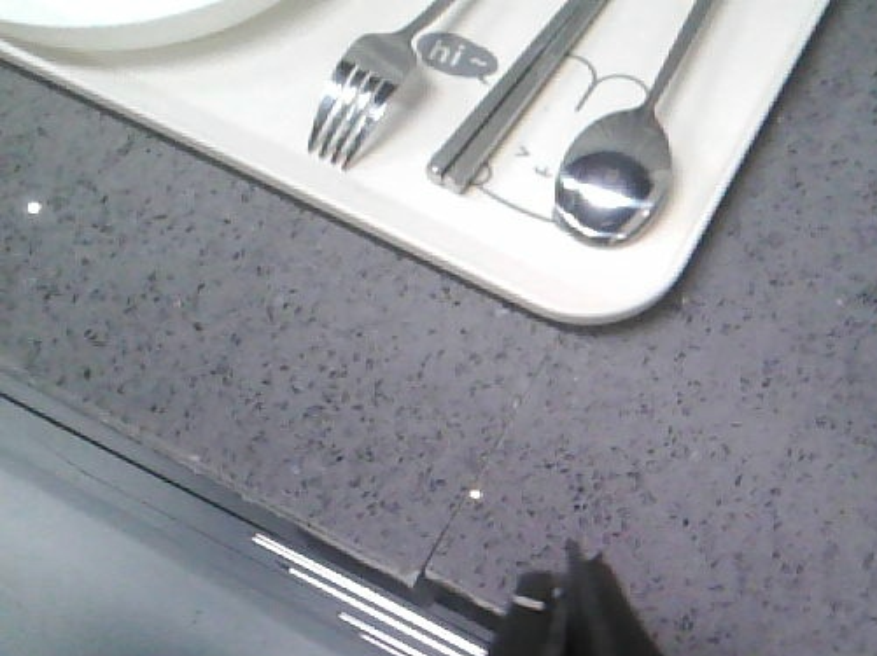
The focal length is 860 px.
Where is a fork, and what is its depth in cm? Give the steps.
Pixel: (378, 60)
Opposite edges: (345, 53), (399, 87)
Apparent size = √((399 − 345)² + (87 − 53)²) = 64 px
Real size ≈ 2.3 cm
Depth = focal length × real size / apparent size = 860 × 2.3 / 64 = 30.9 cm
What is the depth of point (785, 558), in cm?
24.6
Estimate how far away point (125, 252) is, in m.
0.285
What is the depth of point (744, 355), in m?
0.272
